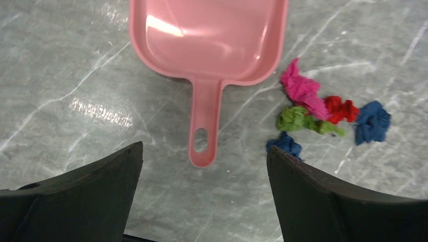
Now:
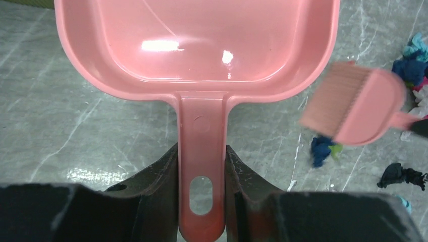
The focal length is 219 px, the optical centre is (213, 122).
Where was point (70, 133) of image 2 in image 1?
[82, 78]
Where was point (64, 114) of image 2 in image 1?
[78, 52]
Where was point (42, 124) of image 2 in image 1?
[47, 58]
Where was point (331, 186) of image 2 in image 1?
hidden
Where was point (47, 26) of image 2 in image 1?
out of view
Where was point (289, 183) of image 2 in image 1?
hidden
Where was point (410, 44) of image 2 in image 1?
out of view
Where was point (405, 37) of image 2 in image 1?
out of view
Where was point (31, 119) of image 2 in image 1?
[32, 46]
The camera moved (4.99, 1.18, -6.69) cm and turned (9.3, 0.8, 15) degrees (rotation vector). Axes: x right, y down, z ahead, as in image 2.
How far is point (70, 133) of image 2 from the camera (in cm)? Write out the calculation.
Same point in image 1: (82, 78)
Lens distortion: small
Corrected for the turn = (82, 78) rotated by (-9.3, -0.8, -15) degrees = (76, 149)
Parallax in y = 149 − 133 = 16 px
Pixels from centre = 149 − 122 = 27 px
Depth = (focal length × move down − pixels from centre × move ahead) / parallax = (219 × 1.18 − 27 × (-6.69)) / 16 = (258.42 − (-180.63)) / 16 = 439.05 / 16 = 27.4 cm
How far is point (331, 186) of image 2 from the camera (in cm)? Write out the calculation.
Same point in image 1: hidden, so can't triangulate
Depth by eye ≈ 38.0 cm
